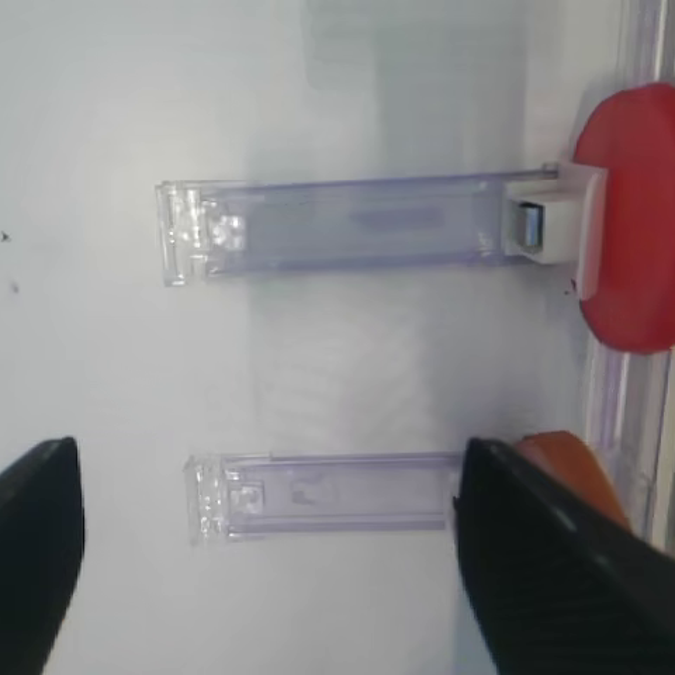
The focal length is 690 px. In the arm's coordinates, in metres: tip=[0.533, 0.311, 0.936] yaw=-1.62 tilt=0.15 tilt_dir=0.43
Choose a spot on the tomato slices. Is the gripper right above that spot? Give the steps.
Tomato slices: pixel (647, 218)
Spot straight below the gripper: (291, 283)
Offset right in the picture ≈ 0.099 m
Offset up in the picture ≈ 0.033 m
Picture right, in the arm's axes = (cos(yaw), sin(yaw)) = (cos(-1.62), sin(-1.62)) = (-0.049, -0.999)
Picture up, in the arm's axes = (-sin(yaw), cos(yaw)) = (0.999, -0.049)
Move = offset right × picture right + offset up × picture up = 0.099 × (-0.049, -0.999) + 0.033 × (0.999, -0.049) = (0.028, -0.101) m
New position = tip + move = (0.533, 0.311) + (0.028, -0.101) = (0.561, 0.210) m
Distance to move = √(0.028² + (-0.101)²) = 0.105 m
Lined up (within 0.02 m)? 0.105 ≥ 0.02, so no
